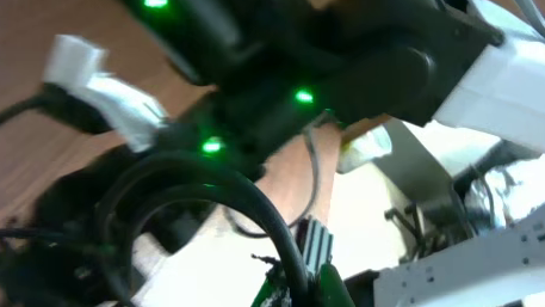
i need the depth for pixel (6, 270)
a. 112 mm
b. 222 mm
b. 222 mm
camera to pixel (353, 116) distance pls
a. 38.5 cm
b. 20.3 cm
b. 20.3 cm
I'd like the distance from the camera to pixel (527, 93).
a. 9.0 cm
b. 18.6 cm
b. 18.6 cm
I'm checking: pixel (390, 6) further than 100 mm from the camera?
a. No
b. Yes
b. Yes
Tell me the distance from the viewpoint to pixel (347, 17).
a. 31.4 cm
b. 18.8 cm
b. 18.8 cm
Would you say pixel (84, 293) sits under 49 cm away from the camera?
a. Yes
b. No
a. Yes
